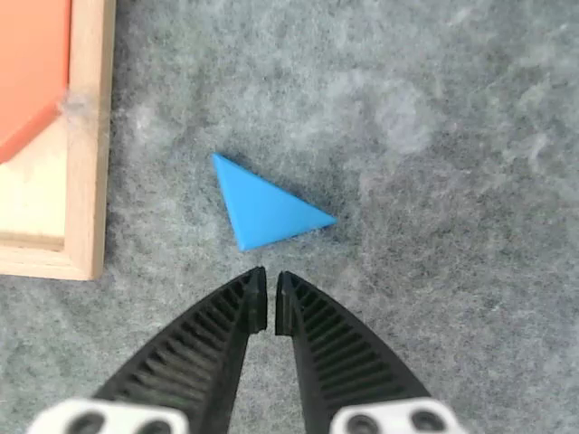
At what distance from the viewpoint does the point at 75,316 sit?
147 mm

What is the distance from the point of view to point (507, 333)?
0.156 m

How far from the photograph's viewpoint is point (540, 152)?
14.5 cm

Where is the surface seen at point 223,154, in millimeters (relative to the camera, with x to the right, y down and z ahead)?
(-26, -22, 141)

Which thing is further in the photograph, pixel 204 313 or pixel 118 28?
pixel 118 28

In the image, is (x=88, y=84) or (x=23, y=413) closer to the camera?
(x=88, y=84)

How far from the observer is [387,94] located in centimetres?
13.8

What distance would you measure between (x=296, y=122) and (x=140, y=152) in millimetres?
54

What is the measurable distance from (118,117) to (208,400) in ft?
0.329

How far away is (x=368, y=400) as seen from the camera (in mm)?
81

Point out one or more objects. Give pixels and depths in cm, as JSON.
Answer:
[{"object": "light blue triangle", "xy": [264, 214], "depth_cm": 13.6}, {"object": "tray", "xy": [91, 181], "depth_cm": 13.2}]

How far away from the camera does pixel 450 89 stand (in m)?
0.141

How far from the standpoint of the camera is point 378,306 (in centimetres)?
15.2

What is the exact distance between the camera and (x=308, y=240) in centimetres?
14.7

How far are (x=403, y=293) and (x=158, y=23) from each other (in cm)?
12.6

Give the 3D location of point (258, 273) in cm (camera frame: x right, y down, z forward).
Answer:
(-1.2, 1.7, 12.4)

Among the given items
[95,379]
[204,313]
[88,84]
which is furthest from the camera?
[95,379]

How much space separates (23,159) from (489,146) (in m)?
0.159
